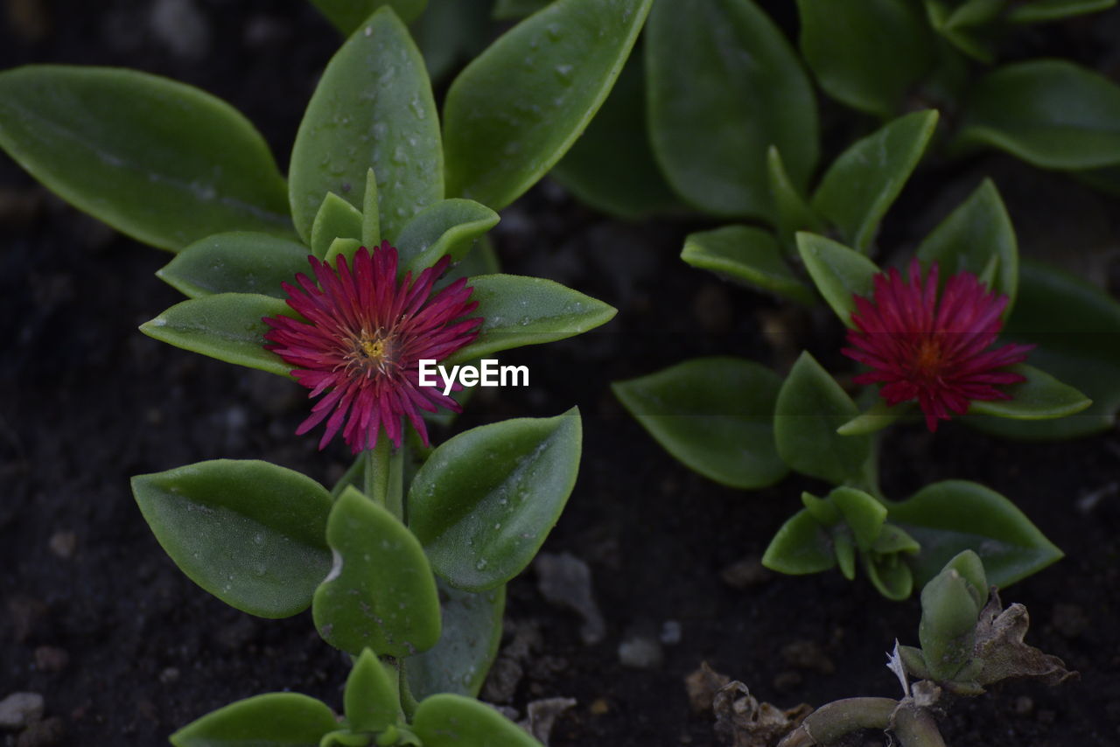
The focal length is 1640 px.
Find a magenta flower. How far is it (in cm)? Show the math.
Location: (370, 344)
Edge pixels: (300, 434), (446, 256)
Apparent size = √((446 − 300)² + (434 − 256)²) = 230 px
Actual size ≈ 1.5 cm
Depth = focal length × actual size ÷ apparent size = 1640 × 1.5 ÷ 230 = 10.7 cm
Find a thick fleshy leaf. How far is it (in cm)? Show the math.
Location: (371, 130)
Edge pixels: (355, 206), (391, 11)
Apparent size = √((391 − 355)² + (206 − 11)²) = 198 px
Actual size ≈ 1.4 cm
Depth = focal length × actual size ÷ apparent size = 1640 × 1.4 ÷ 198 = 11.6 cm
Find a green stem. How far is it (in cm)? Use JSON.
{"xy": [378, 471], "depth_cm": 11.0}
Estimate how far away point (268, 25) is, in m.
0.159
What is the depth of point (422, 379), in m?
0.109
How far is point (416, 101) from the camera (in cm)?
11.7
